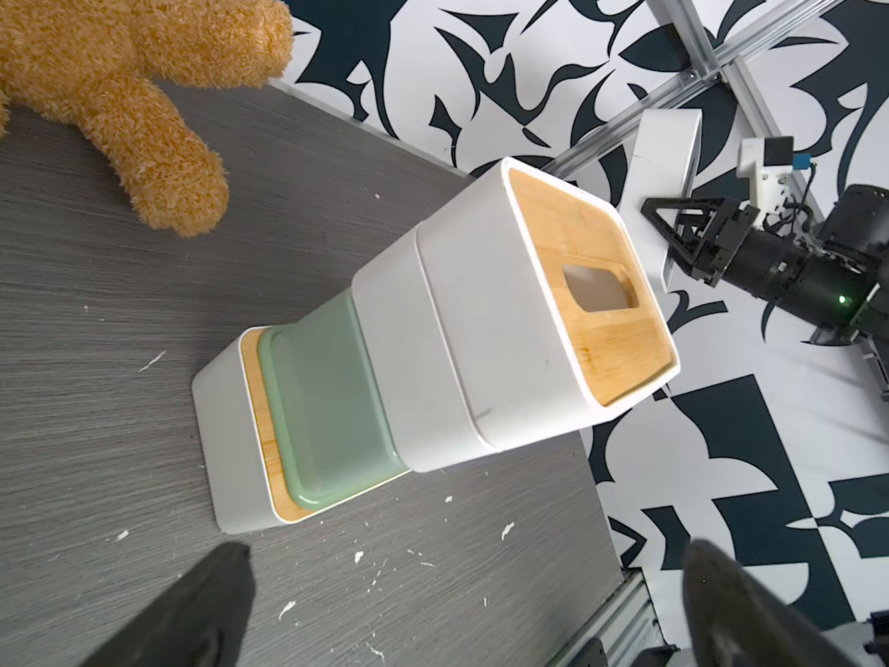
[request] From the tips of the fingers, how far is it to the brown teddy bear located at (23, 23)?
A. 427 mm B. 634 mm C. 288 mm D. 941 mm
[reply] A
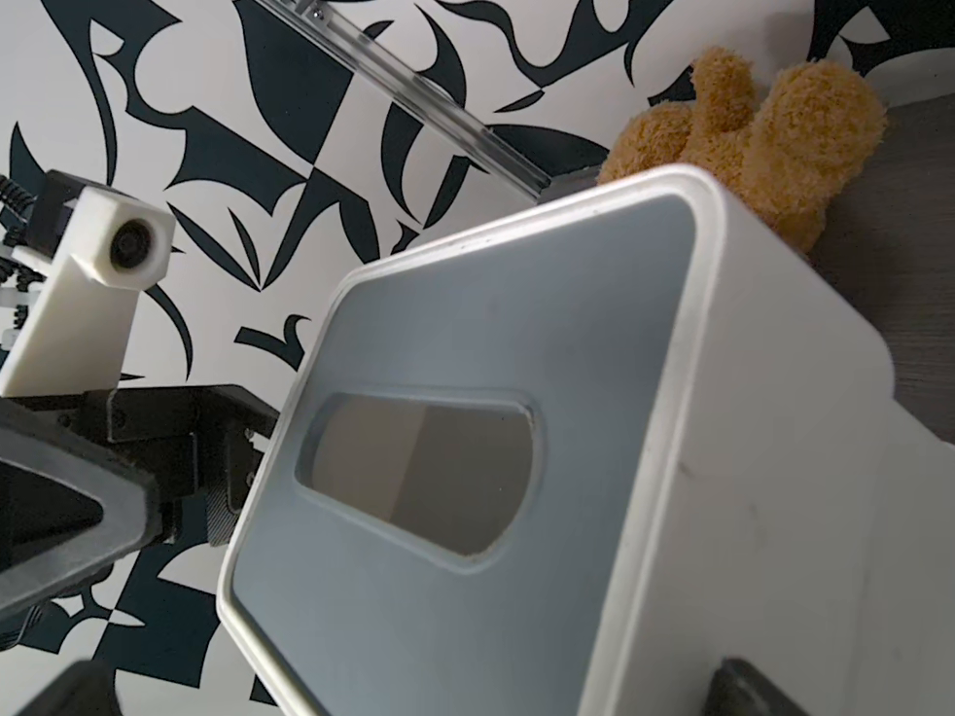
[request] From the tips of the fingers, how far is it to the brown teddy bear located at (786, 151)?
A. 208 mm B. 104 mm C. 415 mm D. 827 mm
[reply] C
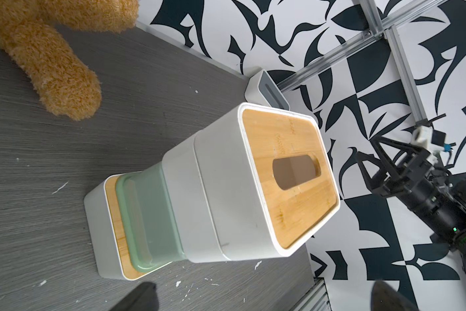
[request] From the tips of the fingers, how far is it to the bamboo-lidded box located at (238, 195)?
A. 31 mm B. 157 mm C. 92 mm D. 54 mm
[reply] C
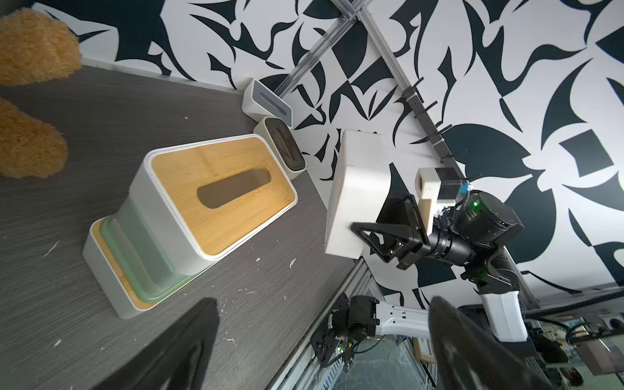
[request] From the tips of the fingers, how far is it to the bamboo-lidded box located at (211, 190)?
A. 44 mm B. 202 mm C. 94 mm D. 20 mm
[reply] B
